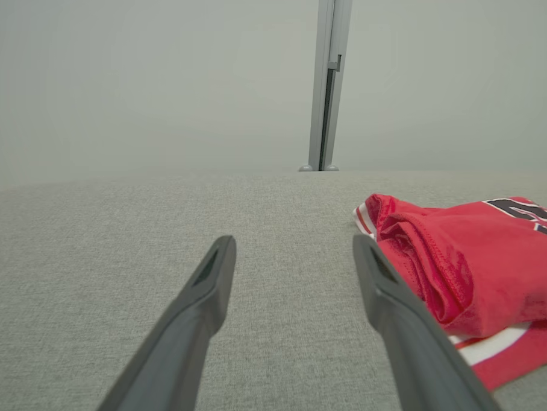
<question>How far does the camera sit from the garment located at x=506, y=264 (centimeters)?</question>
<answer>About 17.9 centimeters</answer>
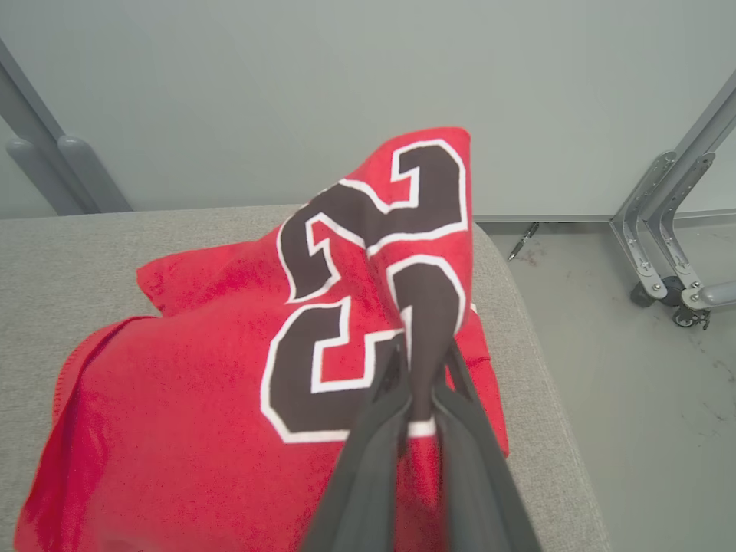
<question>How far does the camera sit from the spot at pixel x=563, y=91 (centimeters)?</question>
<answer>About 54.1 centimeters</answer>
